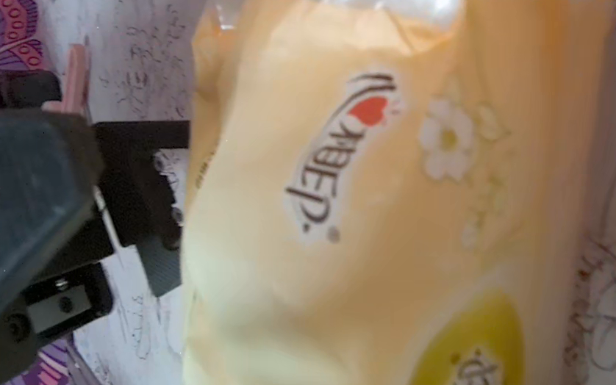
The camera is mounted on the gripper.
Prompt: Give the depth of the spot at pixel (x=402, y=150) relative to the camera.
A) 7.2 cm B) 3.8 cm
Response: A

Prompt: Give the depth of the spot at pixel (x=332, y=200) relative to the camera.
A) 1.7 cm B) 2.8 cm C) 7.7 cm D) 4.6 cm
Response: C

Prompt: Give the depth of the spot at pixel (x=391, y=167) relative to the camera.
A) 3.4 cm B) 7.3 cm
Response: B

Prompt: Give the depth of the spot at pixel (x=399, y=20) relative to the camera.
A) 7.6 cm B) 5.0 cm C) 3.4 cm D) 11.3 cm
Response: A

